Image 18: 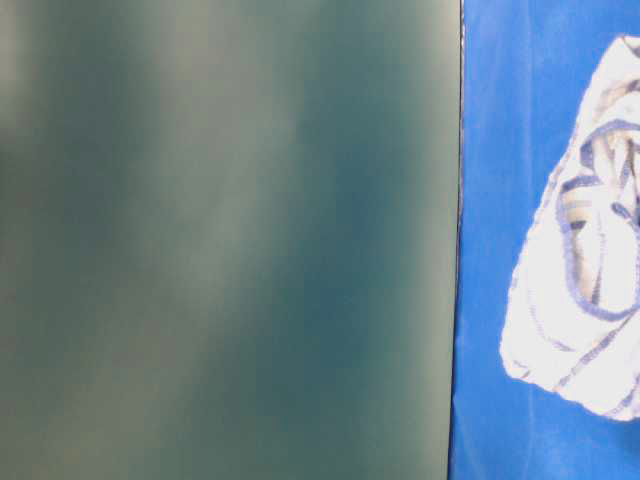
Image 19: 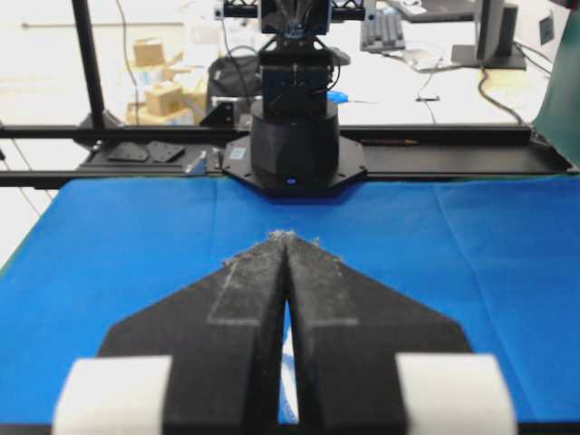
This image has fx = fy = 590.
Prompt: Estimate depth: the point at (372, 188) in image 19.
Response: about 78.6 centimeters

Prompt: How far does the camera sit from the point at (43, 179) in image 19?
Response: about 82.7 centimeters

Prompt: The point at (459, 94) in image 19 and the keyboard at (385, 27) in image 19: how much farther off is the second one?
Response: about 54.1 centimeters

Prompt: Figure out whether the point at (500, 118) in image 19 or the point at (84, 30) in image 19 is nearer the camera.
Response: the point at (84, 30) in image 19

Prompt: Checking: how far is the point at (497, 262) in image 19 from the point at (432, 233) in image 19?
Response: about 8.3 centimeters

